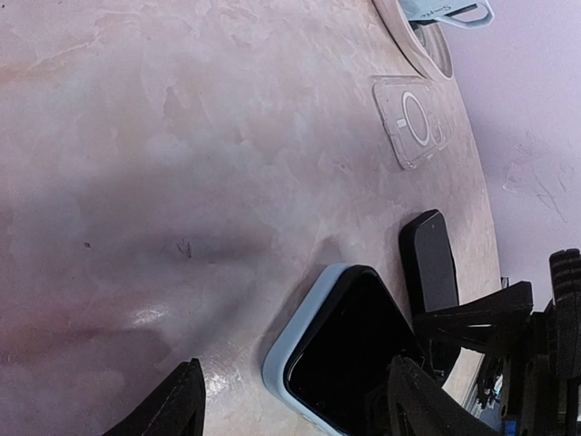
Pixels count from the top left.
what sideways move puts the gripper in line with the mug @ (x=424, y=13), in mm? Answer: Right by 137 mm.
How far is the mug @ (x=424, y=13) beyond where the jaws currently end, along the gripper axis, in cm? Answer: Approximately 27 cm.
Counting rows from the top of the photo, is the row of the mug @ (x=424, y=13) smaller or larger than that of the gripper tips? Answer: Smaller.
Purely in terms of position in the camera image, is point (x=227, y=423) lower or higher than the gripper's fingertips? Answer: Lower.
